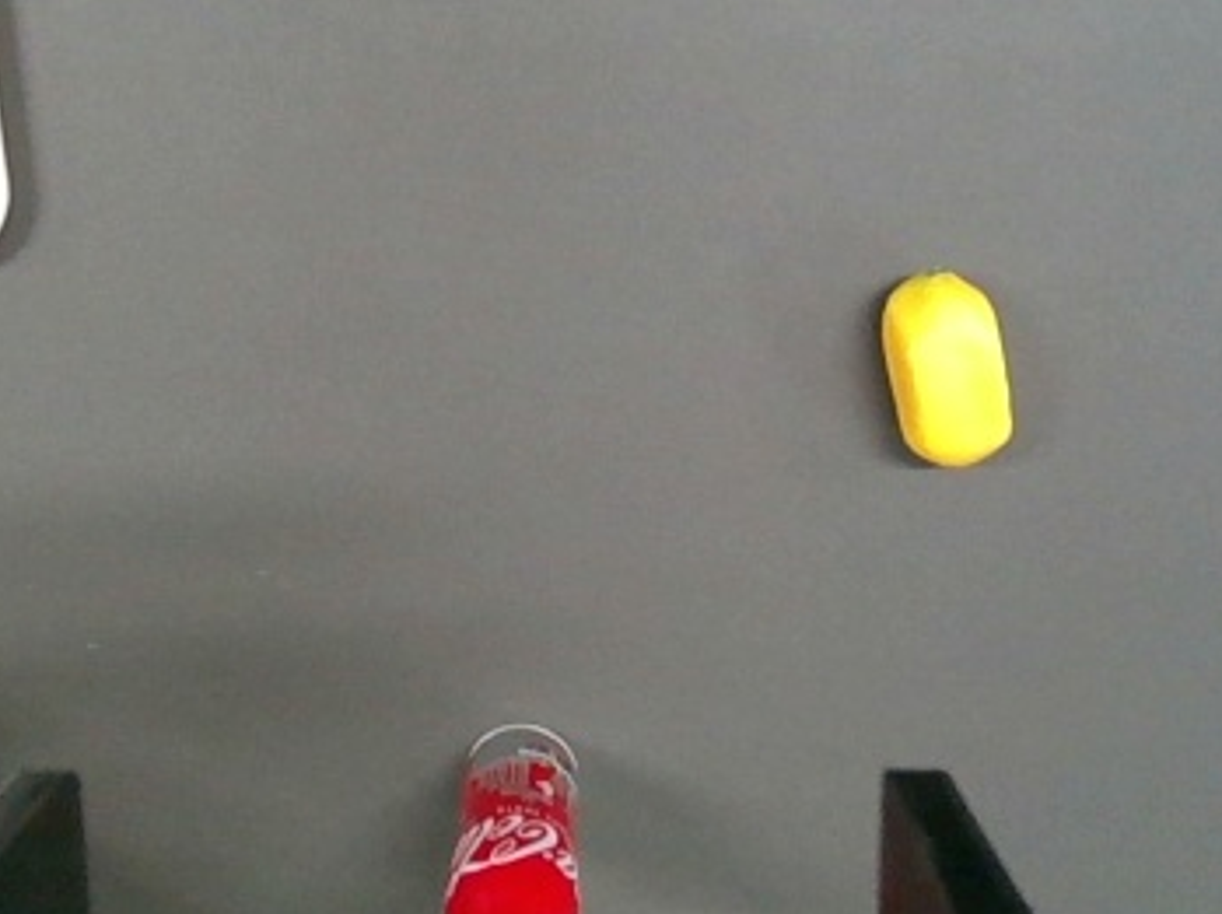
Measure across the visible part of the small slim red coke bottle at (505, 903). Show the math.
True size: about 4.9 cm
Endpoints: (446, 903), (575, 903)
Apparent size = 575 - 446 = 129 px
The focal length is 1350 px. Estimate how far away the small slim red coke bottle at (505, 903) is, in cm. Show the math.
Depth = focal length * true size / apparent size = 1350 * 4.9 / 129 = 51.3 cm
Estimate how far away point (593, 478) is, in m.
0.602
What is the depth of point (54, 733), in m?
0.619
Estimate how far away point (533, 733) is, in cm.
62.1
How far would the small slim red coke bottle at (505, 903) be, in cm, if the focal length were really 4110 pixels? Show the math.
Depth = focal length * true size / apparent size = 4110 * 4.9 / 129 = 156.1 cm
